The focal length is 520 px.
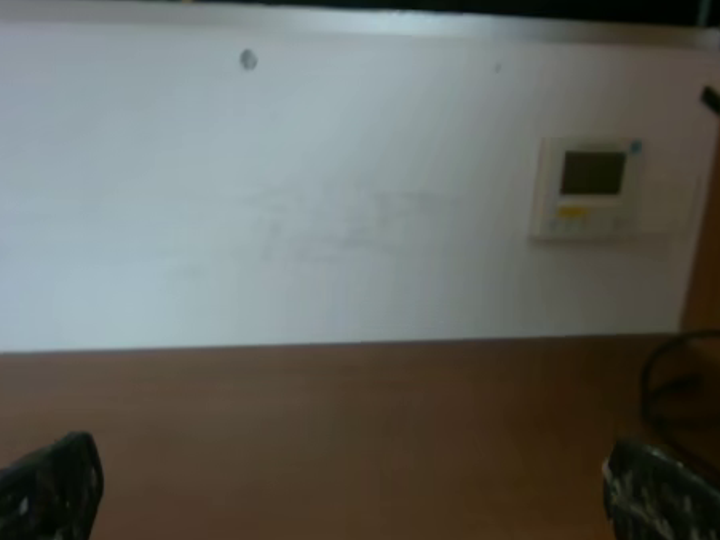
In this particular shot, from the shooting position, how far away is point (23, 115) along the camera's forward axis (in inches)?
21.43

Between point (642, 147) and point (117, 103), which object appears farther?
point (642, 147)

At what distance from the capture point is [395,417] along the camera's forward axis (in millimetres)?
521

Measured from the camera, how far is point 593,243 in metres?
0.68

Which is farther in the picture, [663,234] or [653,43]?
[663,234]

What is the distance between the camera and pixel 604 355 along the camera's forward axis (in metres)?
0.67

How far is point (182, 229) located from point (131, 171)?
0.08 metres

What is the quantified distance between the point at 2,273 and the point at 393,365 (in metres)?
0.47

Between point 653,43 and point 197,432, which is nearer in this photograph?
point 197,432

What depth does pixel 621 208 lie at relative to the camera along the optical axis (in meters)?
0.66

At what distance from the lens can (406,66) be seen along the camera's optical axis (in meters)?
0.58

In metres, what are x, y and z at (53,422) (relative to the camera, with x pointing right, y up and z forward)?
(-0.294, -0.146, 0.490)

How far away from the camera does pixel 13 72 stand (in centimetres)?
53.0

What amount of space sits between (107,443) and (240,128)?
0.35 metres

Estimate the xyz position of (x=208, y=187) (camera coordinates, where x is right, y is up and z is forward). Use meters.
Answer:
(-0.175, 0.094, 0.594)

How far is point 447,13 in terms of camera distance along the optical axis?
59.9 centimetres

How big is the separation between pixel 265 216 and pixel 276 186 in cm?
3.9
